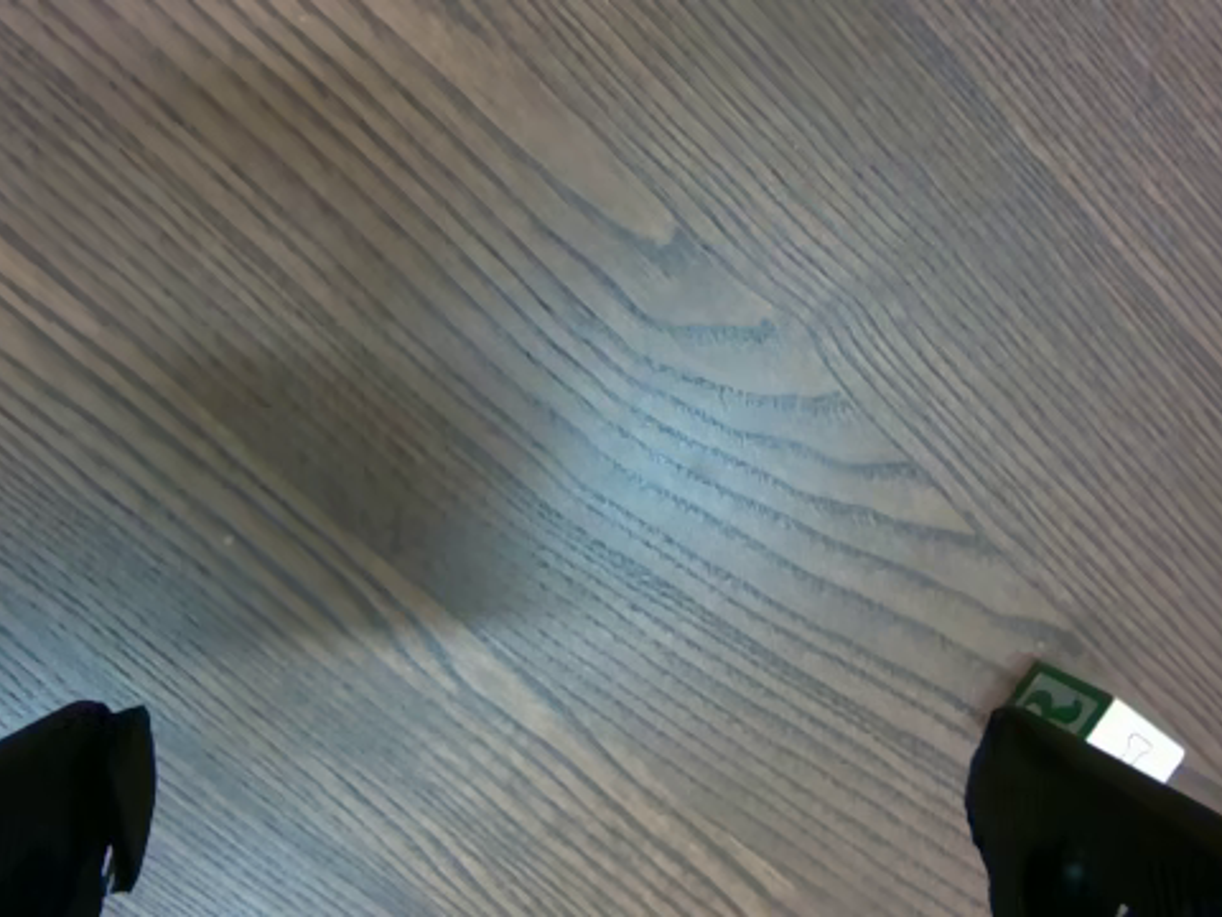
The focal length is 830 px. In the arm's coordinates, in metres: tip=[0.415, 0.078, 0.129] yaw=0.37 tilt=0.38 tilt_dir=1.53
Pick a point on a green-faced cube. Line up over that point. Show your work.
Green-faced cube: pixel (1057, 699)
Going straight down, the gripper lands at: (447, 530)
Offset right in the image ≈ 0.184 m
Offset up in the image ≈ -0.054 m
Image right, in the arm's axes = (cos(yaw), sin(yaw)) = (cos(0.37), sin(0.37)) = (0.932, 0.362)
Image up, in the arm's axes = (-sin(yaw), cos(yaw)) = (-0.362, 0.932)
Move = offset right · image right + offset up · image up = 0.184 · (0.932, 0.362) + (-0.054) · (-0.362, 0.932) = (0.191, 0.016) m
New position = tip + move = (0.415, 0.078) + (0.191, 0.016) = (0.606, 0.094) m
Length of the move = √(0.191² + 0.016²) = 0.192 m
Lined up before moving (within 0.02 m)? 0.192 ≥ 0.02, so no
